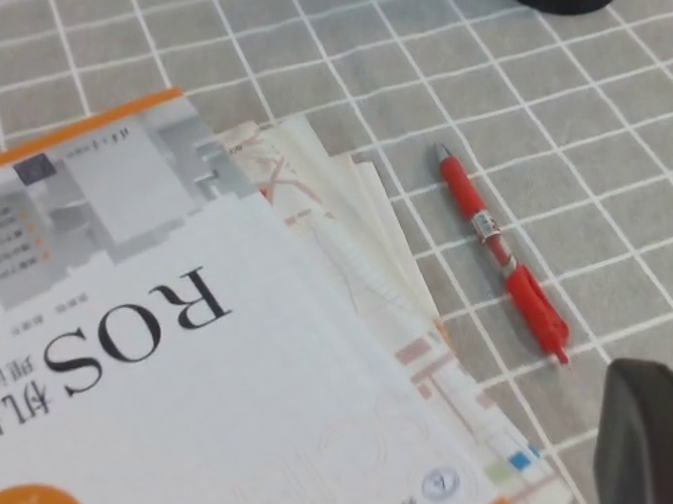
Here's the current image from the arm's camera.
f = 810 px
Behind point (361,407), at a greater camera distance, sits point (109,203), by 56 mm.
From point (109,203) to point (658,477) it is 313 mm.
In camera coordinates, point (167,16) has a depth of 515 mm.
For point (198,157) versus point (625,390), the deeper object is point (198,157).
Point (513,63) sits 494 mm from the camera.
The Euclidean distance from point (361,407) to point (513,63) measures 273 mm.
